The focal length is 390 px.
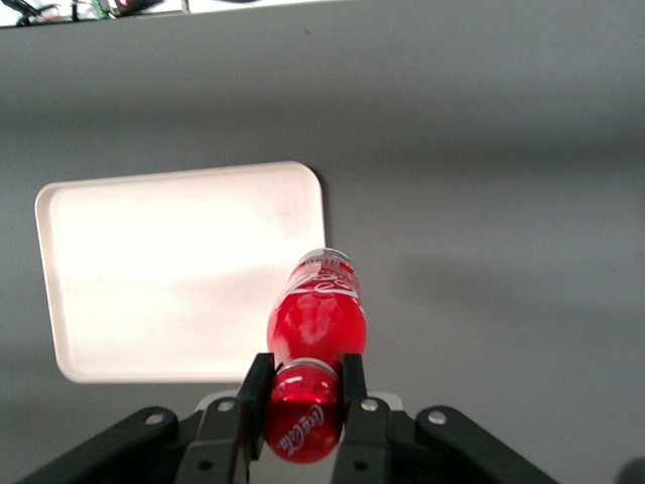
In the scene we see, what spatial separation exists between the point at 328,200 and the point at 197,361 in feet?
0.882

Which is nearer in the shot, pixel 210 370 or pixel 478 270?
pixel 478 270

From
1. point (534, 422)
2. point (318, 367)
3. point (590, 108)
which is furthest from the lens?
point (534, 422)

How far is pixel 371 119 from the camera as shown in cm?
44.9

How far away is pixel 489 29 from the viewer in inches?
16.78

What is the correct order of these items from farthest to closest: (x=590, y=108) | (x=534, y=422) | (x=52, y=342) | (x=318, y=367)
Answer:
(x=52, y=342) > (x=534, y=422) > (x=590, y=108) > (x=318, y=367)

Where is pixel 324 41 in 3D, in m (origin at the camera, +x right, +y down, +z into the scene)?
(-0.003, -0.231, 0.444)

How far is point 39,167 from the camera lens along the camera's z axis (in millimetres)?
494

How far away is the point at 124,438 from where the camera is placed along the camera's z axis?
95 millimetres

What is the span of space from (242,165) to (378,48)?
207mm

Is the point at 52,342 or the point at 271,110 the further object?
the point at 52,342

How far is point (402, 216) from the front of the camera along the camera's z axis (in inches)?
18.00

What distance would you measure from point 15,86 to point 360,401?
59.9cm

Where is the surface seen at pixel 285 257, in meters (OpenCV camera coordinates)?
(-0.051, 0.018, 0.477)

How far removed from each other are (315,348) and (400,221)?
1.063ft

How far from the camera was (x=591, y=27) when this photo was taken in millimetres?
417

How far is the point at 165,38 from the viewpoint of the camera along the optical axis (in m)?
0.461

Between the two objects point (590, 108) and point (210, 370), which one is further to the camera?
point (210, 370)

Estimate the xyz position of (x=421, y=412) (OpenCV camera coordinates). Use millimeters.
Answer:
(26, 47, 106)

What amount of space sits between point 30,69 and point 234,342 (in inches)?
16.77

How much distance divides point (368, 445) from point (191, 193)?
0.445m

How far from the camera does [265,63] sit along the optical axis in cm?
45.3

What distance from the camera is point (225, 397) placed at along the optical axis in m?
0.114
